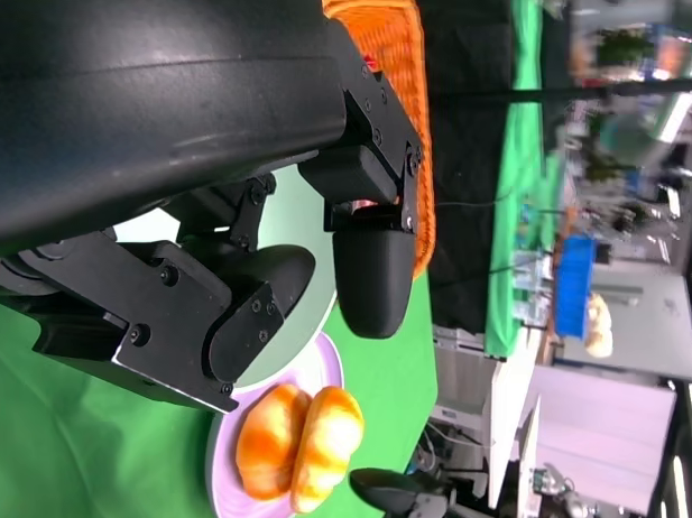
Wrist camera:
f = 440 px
**Question:** Say the depth of pixel (x=557, y=304). Roughly is fine. Spell it out.
**Answer:** one thousand one hundred twenty-five millimetres

**Question:** From the camera's point of view, which is nearer: pixel (x=504, y=434) or the plate at (x=228, y=487)?
**Answer:** the plate at (x=228, y=487)

**Question:** What depth does the camera see pixel (x=655, y=135) at? Roughly is fine. Spell it out.
**Answer:** one thousand two hundred seventy-one millimetres

**Question:** I'd like the distance from the camera to pixel (x=683, y=16). Roughly is fine. Spell it out.
**Answer:** one thousand one hundred nineteen millimetres

**Question:** How far does pixel (x=557, y=304) sit from the plate at (x=228, y=487)? Roughly is fine. Spell it out.
**Answer:** nine hundred eighty-six millimetres

